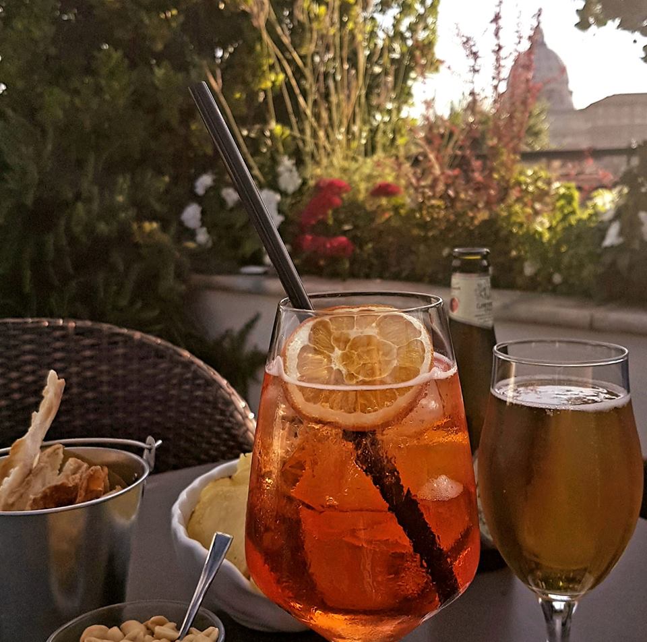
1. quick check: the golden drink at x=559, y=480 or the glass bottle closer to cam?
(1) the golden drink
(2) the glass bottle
1
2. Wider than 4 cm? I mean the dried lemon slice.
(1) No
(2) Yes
2
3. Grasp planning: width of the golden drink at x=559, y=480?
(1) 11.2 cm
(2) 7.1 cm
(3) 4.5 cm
2
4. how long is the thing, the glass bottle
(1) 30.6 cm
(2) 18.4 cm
2
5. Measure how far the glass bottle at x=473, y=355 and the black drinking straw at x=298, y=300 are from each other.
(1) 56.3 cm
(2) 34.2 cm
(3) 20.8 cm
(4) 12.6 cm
3
